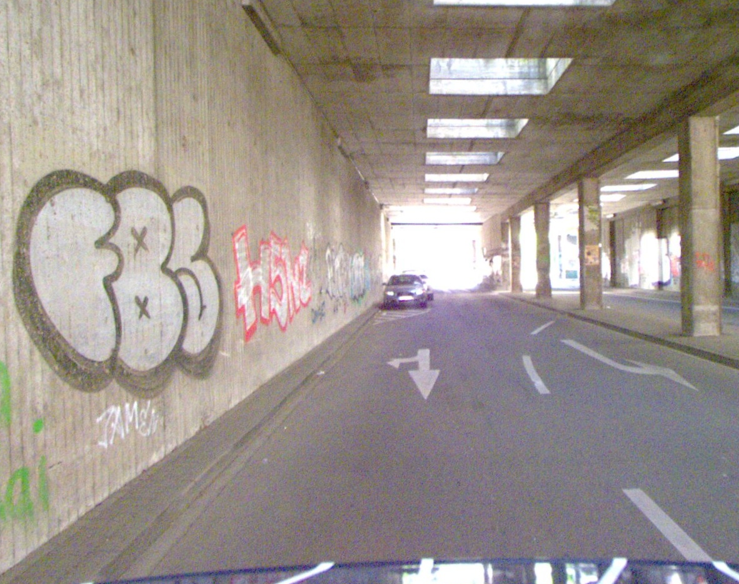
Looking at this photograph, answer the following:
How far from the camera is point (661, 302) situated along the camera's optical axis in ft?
74.0

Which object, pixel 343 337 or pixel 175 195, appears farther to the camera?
pixel 343 337

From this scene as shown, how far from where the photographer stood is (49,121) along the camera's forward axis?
11.4 feet

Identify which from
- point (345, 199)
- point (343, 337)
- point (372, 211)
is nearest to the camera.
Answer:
point (343, 337)

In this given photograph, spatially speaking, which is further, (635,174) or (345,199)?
(635,174)

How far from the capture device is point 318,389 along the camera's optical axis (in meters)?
8.40

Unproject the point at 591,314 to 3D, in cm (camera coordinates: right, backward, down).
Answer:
(665, -1632, 66)

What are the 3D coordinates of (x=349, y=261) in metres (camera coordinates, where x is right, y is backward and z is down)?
(-0.49, -16.52, -0.88)

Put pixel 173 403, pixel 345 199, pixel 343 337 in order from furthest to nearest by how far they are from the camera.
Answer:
1. pixel 345 199
2. pixel 343 337
3. pixel 173 403

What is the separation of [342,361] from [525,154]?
8.82 meters

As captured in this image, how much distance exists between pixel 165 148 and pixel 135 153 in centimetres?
49

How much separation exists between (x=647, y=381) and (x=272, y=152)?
20.5 feet

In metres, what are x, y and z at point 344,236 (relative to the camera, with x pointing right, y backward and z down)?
(-0.61, -15.60, -1.53)

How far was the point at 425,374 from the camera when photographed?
29.9 ft

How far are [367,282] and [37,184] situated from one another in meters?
18.7

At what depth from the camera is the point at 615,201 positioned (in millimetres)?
29388

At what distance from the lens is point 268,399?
24.3 ft

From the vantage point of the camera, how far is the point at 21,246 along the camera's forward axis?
3247mm

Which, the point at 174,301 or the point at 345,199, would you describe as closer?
the point at 174,301

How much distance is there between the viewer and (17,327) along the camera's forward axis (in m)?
3.24

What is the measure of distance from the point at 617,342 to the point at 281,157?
7568 millimetres

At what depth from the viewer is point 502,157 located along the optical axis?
16.7 metres

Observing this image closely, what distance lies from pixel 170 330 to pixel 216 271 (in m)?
1.23
